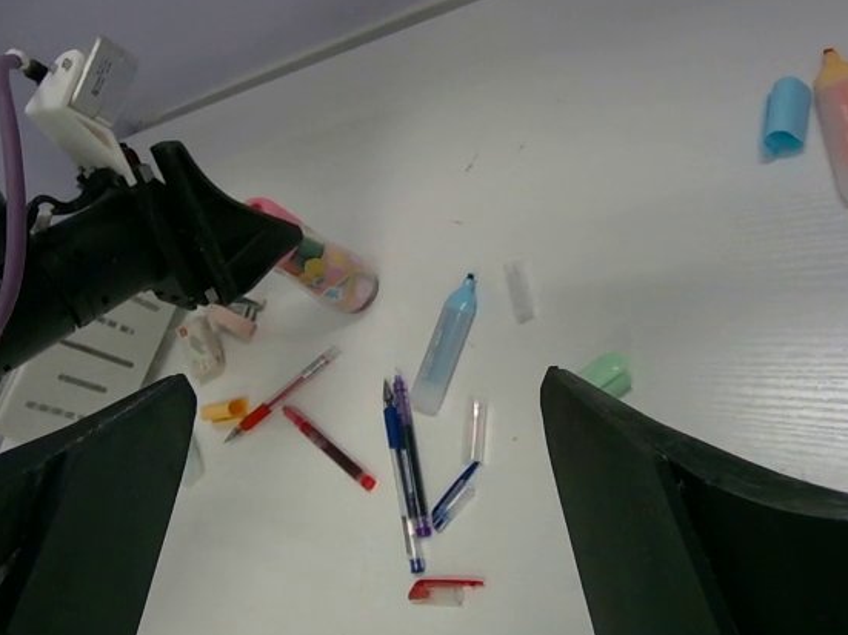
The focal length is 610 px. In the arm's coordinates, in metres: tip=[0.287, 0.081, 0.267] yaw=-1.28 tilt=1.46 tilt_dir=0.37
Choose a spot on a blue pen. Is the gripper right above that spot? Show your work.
Blue pen: pixel (457, 494)
Where the gripper would land: (640, 541)
Offset right in the picture ≈ -0.104 m
Offset up in the picture ≈ 0.040 m
Picture right, in the arm's axes = (cos(yaw), sin(yaw)) = (cos(-1.28), sin(-1.28)) = (0.287, -0.958)
Picture up, in the arm's axes = (-sin(yaw), cos(yaw)) = (0.958, 0.287)
Move = offset right × picture right + offset up × picture up = -0.104 × (0.287, -0.958) + 0.040 × (0.958, 0.287) = (0.008, 0.111) m
New position = tip + move = (0.287, 0.081) + (0.008, 0.111) = (0.295, 0.192) m
Distance to move = √(0.008² + 0.111²) = 0.111 m
Lined up (within 0.02 m)? 0.111 ≥ 0.02, so no
